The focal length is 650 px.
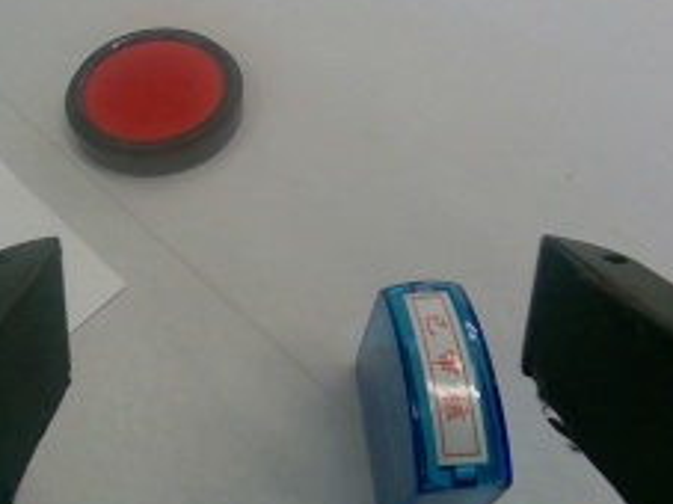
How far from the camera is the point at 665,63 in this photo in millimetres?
279

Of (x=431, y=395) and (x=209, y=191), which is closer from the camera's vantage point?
(x=431, y=395)

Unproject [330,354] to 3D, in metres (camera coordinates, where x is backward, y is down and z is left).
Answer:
(-0.203, 0.032, 0.003)

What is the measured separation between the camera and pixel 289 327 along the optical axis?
207 mm

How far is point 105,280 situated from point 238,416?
0.066 meters

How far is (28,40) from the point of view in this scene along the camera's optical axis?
27.1 cm

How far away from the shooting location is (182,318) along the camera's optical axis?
206 mm

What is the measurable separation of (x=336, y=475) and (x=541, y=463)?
57mm

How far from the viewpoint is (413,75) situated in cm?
26.9

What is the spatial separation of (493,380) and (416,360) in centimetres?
1.6

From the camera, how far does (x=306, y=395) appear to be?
196 millimetres

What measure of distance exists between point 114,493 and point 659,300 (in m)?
0.151

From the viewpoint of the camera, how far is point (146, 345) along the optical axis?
20.0 cm

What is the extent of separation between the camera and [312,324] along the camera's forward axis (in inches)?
8.20

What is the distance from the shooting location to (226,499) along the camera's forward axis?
179 mm

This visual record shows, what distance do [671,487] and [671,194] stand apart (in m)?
0.187

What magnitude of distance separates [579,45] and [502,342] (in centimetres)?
14.4

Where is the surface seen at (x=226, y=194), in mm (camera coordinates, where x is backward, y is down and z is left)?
(-233, -21, 40)

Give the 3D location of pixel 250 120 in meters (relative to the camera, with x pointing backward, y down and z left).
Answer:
(-0.252, -0.052, 0.034)

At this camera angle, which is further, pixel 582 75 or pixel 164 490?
pixel 582 75

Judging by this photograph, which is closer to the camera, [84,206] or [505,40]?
[84,206]

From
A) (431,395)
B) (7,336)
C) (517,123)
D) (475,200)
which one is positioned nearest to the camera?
(7,336)

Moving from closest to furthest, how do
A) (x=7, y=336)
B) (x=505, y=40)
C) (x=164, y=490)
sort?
(x=7, y=336) → (x=164, y=490) → (x=505, y=40)
